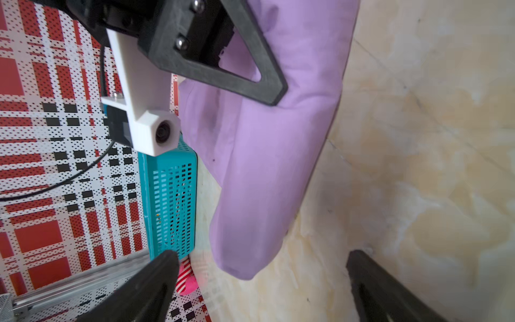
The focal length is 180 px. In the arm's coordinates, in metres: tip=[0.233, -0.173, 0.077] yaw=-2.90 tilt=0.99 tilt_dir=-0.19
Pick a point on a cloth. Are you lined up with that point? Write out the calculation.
Cloth: pixel (256, 144)
Where the gripper would land if lowered straight down: (336, 224)
Gap right in the image ~ -0.023 m
Gap up in the image ~ 0.057 m
Image right, in the arm's axes = (cos(yaw), sin(yaw)) = (cos(-2.90), sin(-2.90)) = (-0.971, -0.239)
Image up, in the arm's axes = (-sin(yaw), cos(yaw)) = (0.239, -0.971)
Move = gap right * image right + gap up * image up = -0.023 * (-0.971, -0.239) + 0.057 * (0.239, -0.971) = (0.036, -0.050) m
Goal = tip + move = (0.233, -0.173) + (0.036, -0.050) = (0.269, -0.223) m
Length of the move = sqrt(0.036**2 + (-0.050)**2) = 0.062 m
Lined up (within 0.02 m)? 0.062 >= 0.02, so no
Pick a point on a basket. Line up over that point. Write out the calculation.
Basket: pixel (167, 171)
Where the gripper would land if lowered straight down: (336, 224)
Gap right in the image ~ -0.330 m
Gap up in the image ~ -0.002 m
Image right, in the arm's axes = (cos(yaw), sin(yaw)) = (cos(-2.90), sin(-2.90)) = (-0.971, -0.239)
Image up, in the arm's axes = (-sin(yaw), cos(yaw)) = (0.239, -0.971)
Move = gap right * image right + gap up * image up = -0.330 * (-0.971, -0.239) + (-0.002) * (0.239, -0.971) = (0.320, 0.081) m
Goal = tip + move = (0.233, -0.173) + (0.320, 0.081) = (0.553, -0.092) m
Length of the move = sqrt(0.320**2 + 0.081**2) = 0.330 m
Lined up already (within 0.02 m)? 0.330 >= 0.02, so no
